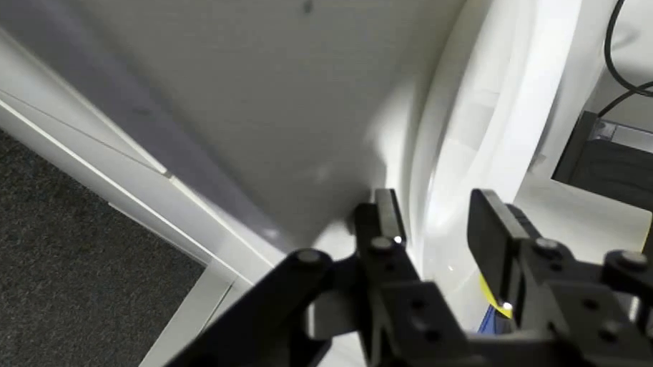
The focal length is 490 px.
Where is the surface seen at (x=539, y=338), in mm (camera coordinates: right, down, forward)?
(40, 29, 93)

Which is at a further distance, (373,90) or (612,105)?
(612,105)

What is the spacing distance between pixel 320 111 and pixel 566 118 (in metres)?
0.515

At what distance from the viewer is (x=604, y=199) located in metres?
0.338

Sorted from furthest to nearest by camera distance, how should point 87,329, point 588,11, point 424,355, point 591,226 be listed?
point 87,329 → point 588,11 → point 591,226 → point 424,355

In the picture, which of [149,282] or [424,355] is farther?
[149,282]

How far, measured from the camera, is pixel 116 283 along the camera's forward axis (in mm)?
1308

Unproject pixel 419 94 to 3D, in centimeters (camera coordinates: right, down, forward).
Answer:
(3.3, -3.1, 17.1)

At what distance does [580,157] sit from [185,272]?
120.1 cm

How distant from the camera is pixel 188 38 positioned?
8.2 centimetres

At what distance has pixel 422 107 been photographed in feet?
0.582

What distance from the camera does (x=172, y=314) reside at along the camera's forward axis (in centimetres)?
153.0

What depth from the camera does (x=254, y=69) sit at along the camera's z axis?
0.321 ft

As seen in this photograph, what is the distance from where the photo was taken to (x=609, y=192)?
609mm

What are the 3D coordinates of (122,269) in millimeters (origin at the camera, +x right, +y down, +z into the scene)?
(-532, 223, 1304)

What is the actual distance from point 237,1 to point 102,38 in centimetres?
2.6

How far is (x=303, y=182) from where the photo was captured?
13.3 cm

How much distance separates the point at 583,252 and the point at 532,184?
6.1 cm

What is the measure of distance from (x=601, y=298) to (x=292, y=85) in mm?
77

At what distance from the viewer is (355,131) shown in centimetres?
14.4

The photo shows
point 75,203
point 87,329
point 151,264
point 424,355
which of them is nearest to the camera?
point 424,355

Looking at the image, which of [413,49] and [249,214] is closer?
[249,214]

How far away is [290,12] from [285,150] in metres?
0.033
